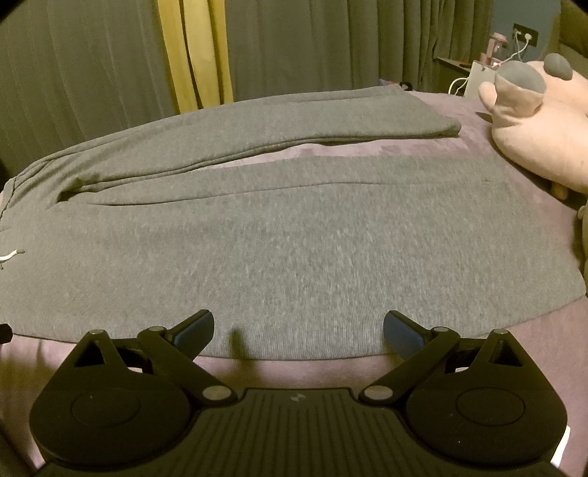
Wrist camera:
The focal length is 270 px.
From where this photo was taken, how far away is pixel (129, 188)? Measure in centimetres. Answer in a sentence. Pixel (129, 188) sits 31.2cm from the camera.
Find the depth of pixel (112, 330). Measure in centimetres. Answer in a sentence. Pixel (112, 330) has a depth from the camera of 19.0cm.
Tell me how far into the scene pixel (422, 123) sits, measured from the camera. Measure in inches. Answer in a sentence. The camera sees pixel (422, 123) at a depth of 16.3in.
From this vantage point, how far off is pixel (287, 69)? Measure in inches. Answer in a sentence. From the lens, pixel (287, 69) is about 41.9in away.
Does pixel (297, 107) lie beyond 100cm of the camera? nope
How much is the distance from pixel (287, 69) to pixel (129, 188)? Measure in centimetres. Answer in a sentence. The straight-line distance between pixel (287, 69) and pixel (129, 188) is 108.2cm.
